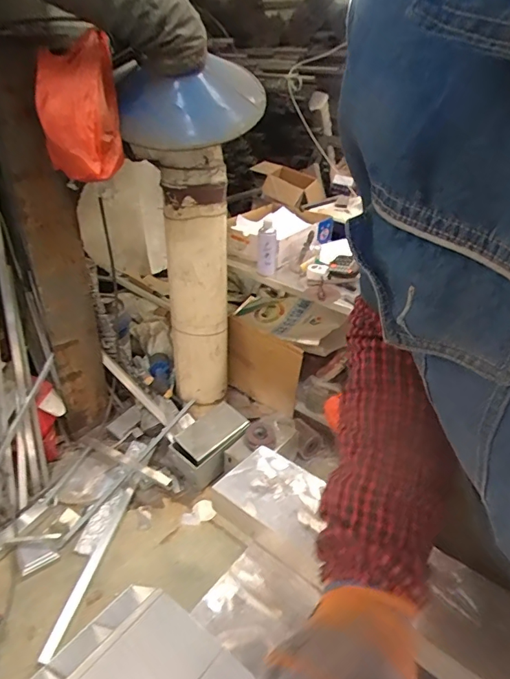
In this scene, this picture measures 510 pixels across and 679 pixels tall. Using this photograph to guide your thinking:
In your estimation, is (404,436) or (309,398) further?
(309,398)

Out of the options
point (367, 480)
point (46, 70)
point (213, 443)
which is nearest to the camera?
point (367, 480)

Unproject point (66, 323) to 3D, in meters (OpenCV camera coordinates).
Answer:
(-0.604, -0.053, 1.455)

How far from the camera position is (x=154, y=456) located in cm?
157.9

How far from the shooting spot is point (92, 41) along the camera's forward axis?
3.600 ft

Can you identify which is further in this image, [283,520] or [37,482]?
[37,482]

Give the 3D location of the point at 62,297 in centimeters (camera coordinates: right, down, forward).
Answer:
(-59.2, -12.8, 139.1)

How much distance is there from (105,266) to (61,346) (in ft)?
3.728

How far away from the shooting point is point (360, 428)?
39.1cm

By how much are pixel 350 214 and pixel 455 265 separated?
1.900m

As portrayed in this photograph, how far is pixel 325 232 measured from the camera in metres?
1.812

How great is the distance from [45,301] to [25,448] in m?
0.492

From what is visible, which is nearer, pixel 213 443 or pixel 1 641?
pixel 1 641

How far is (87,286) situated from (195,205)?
0.443 meters

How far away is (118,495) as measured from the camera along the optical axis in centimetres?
144.1

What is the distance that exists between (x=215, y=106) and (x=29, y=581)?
1375 mm

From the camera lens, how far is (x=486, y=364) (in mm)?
226

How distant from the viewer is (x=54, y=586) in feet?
3.974

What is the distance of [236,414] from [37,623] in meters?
0.807

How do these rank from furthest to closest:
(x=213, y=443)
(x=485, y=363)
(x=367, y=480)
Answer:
1. (x=213, y=443)
2. (x=367, y=480)
3. (x=485, y=363)

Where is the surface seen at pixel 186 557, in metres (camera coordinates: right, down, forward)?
(-0.200, 0.635, 1.316)

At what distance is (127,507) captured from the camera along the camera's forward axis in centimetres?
142.8

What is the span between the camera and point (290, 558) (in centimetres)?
52.2
